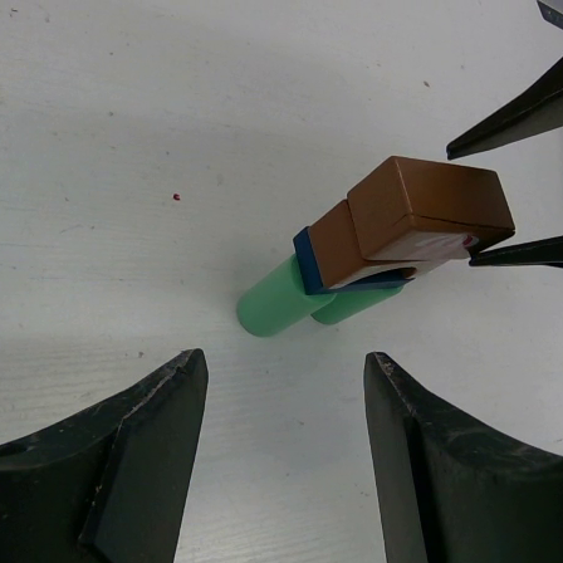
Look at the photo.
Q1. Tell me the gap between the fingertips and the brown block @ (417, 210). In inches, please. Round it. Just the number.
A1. 3

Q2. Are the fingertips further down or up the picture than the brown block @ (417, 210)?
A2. down

